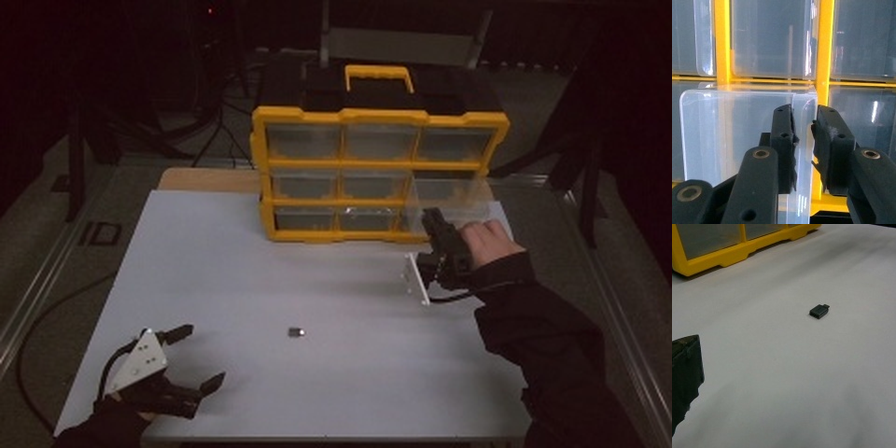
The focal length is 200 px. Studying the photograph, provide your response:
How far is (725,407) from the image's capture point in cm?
15.2

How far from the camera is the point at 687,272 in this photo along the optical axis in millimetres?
296

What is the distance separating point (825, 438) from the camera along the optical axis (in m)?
0.14

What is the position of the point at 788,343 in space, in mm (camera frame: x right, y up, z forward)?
(4, -7, 204)

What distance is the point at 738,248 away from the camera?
0.35 metres

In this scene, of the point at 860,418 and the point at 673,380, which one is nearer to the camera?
the point at 673,380

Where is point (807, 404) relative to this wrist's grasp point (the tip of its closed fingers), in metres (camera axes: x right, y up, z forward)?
(0.008, -0.044, 0.040)

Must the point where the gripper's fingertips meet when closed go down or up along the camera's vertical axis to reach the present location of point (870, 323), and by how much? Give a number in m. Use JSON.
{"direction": "up", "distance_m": 0.022}

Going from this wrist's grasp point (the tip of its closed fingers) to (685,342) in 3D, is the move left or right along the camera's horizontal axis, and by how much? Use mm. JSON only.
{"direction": "left", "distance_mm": 48}

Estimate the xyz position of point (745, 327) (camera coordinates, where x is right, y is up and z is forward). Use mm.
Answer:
(-43, 10, 223)

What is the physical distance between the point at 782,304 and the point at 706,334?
98mm

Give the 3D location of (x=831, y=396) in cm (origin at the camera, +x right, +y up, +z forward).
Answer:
(3.7, -4.7, 15.9)

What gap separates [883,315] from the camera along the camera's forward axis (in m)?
0.24

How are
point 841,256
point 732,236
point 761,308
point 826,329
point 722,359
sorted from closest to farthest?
point 722,359
point 826,329
point 761,308
point 732,236
point 841,256

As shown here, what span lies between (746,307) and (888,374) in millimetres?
172

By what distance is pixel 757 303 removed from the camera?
0.853 ft

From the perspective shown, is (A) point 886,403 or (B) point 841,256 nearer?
(A) point 886,403

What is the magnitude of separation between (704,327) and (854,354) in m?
0.16

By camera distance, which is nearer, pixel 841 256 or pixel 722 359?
pixel 722 359

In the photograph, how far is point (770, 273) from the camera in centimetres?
32.4

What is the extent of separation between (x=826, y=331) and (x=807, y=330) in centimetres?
2.0

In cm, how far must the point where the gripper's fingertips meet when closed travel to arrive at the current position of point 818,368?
7.2

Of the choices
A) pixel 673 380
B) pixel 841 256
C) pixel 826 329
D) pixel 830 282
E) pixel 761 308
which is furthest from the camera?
pixel 841 256

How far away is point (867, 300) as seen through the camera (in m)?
0.27

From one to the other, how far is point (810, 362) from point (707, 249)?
0.25 m

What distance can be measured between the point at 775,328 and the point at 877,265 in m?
0.24

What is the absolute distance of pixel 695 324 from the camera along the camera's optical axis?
227 mm
